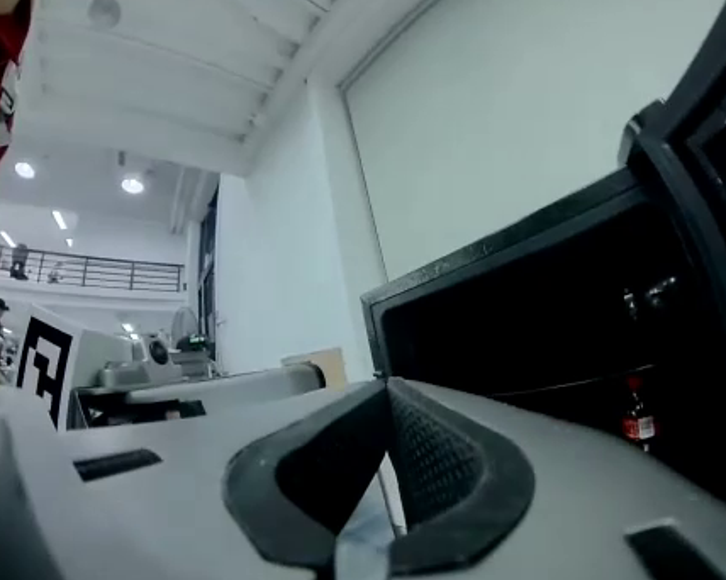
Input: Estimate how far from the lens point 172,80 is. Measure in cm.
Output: 142.9
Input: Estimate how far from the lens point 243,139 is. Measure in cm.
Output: 224.9
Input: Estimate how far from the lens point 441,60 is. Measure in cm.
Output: 93.7
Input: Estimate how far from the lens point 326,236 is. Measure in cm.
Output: 119.7
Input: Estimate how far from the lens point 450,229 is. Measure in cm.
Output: 95.5
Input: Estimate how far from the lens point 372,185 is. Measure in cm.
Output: 129.3
